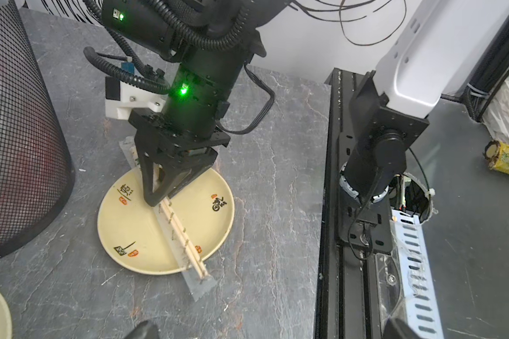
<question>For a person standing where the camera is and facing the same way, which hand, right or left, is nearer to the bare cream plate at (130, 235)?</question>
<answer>left</answer>
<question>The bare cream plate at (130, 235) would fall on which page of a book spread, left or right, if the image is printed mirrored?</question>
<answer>right</answer>
